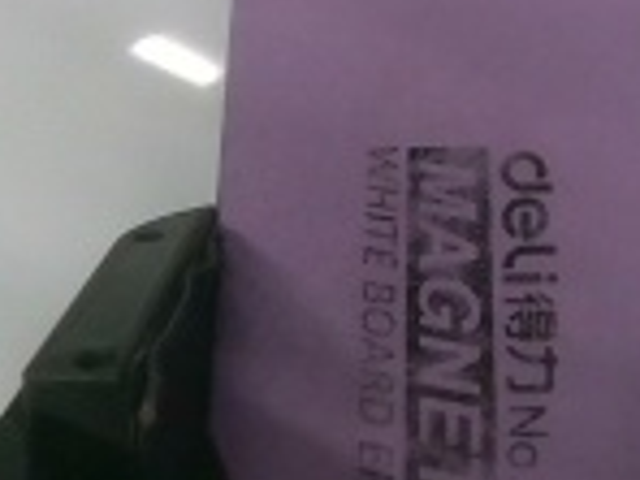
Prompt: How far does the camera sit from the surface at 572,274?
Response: 8.2 cm.

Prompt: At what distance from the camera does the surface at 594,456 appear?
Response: 7.8 cm.

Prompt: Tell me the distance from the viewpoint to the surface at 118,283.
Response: 8.0 cm.

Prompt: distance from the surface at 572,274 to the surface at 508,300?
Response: 0.6 cm.

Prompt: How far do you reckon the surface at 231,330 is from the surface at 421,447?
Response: 2.0 cm.

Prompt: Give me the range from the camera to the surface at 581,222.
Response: 8.4 cm.

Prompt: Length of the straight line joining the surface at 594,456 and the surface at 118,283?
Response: 4.3 cm.

